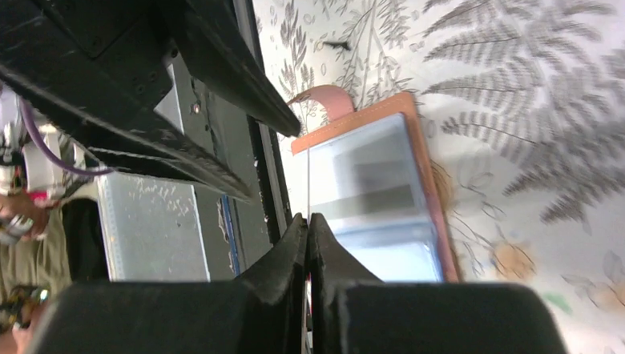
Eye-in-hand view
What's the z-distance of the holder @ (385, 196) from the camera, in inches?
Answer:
About 8.0 inches.
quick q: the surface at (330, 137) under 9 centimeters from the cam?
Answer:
no
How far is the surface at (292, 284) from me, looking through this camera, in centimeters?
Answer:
Around 7.3 centimeters.
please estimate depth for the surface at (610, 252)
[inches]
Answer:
Somewhere near 5.5 inches.
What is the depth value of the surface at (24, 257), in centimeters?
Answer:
89.0 centimeters.
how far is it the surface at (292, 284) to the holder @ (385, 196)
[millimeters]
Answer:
It comes to 138 millimeters.
